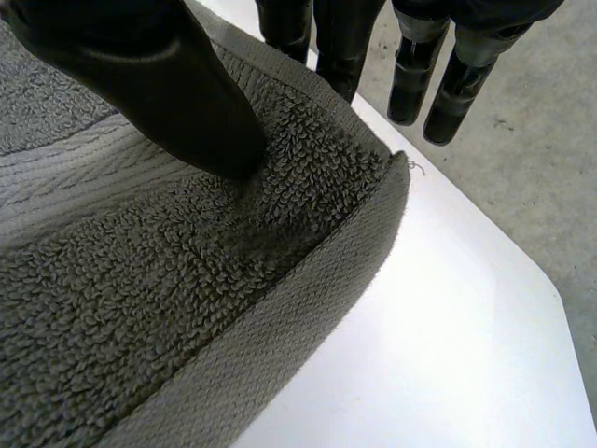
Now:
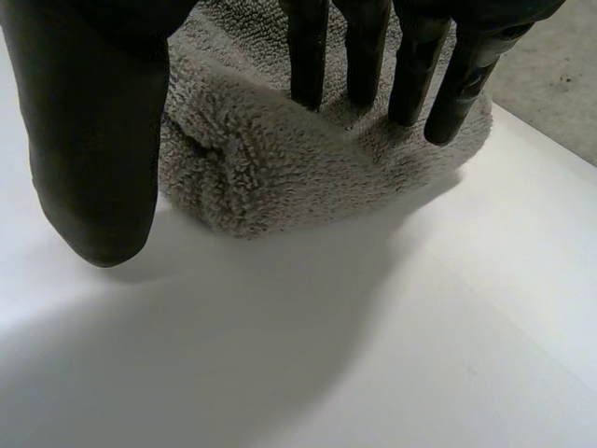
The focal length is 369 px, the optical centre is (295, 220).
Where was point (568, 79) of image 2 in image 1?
[385, 46]
